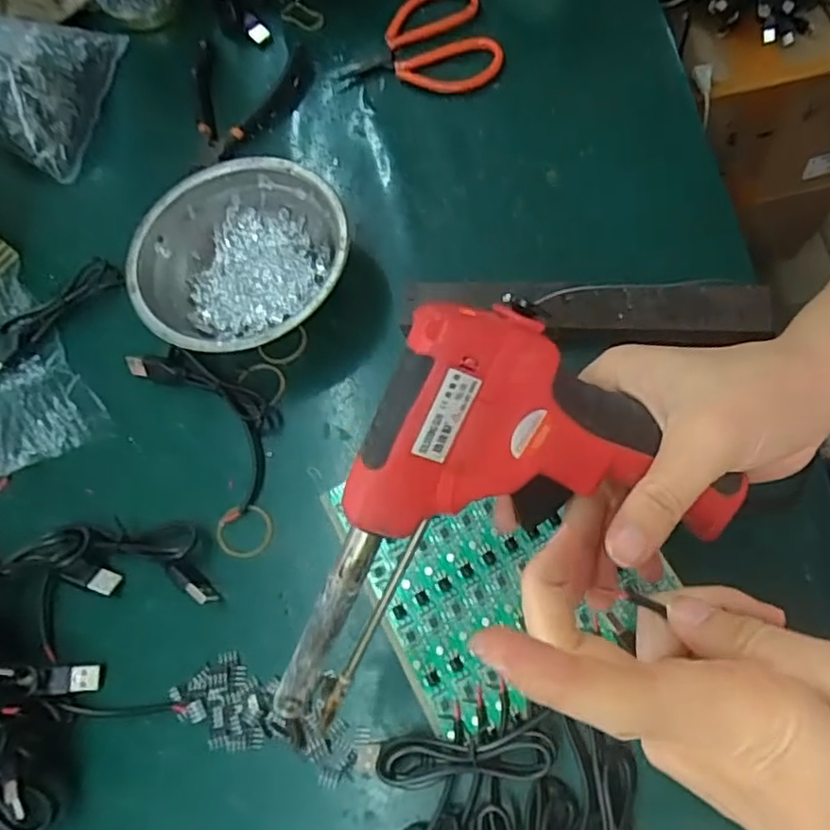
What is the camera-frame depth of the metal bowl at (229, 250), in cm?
38.7
